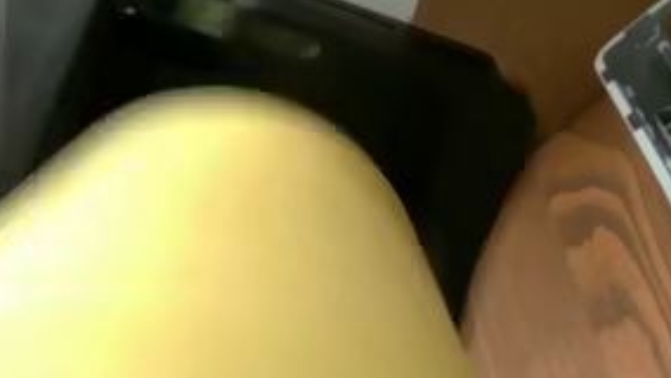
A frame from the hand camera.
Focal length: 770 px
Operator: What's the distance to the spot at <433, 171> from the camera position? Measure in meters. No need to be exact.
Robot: around 0.16m
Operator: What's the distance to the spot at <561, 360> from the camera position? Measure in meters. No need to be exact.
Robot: around 0.64m
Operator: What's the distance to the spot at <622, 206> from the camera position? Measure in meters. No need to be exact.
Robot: around 0.70m
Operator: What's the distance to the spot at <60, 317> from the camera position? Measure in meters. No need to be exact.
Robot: around 0.08m
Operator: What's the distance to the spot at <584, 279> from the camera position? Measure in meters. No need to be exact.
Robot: around 0.68m
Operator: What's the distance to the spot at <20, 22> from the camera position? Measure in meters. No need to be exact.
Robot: around 0.15m
